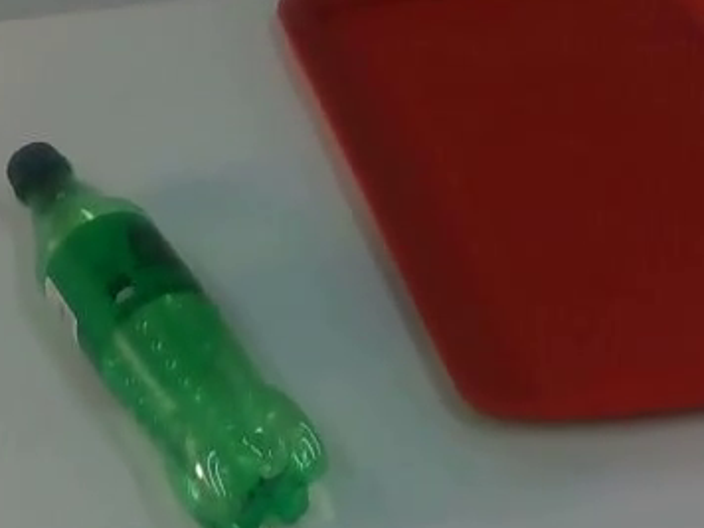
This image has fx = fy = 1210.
Operator: So how far away from us is pixel <262, 22> in this picture? Report lengths in metres. Digits only.
Robot: 0.750
Operator: What's the distance from my viewpoint to pixel <82, 48>? Report lengths in metres. Digits only.
Robot: 0.727
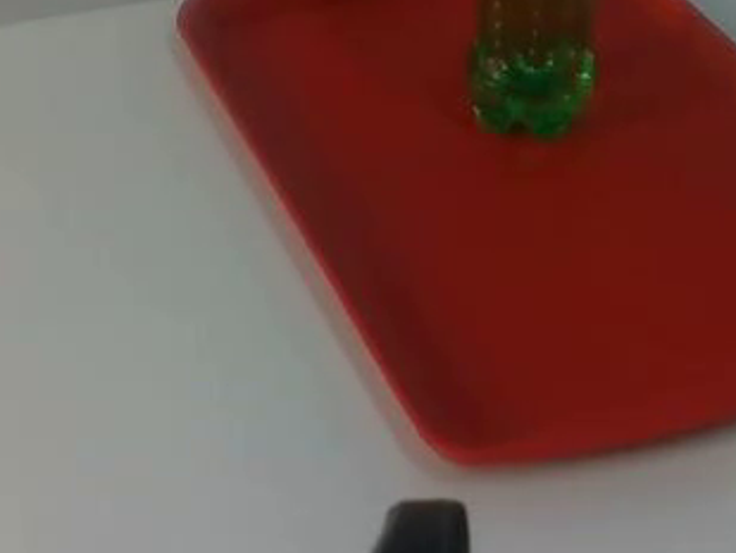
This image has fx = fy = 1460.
Operator: So how far away from us is pixel <289, 46> in this picture? Report lengths in metres. Digits only.
Robot: 0.744
Operator: What's the distance from my viewpoint to pixel <313, 261>? Report lengths in metres. Digits only.
Robot: 0.624
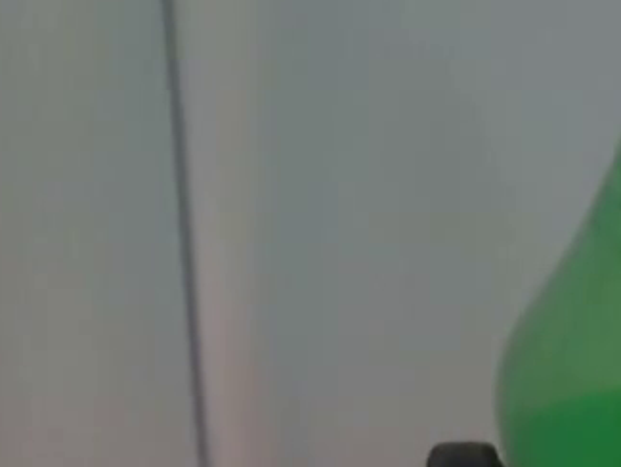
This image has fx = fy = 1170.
Operator: So how far away from us is pixel <92, 52> in this picture? Report lengths in metres. Digits only.
Robot: 0.266
Operator: What's the distance from my viewpoint to pixel <320, 184>? Report lengths in metres. Digits only.
Robot: 0.277
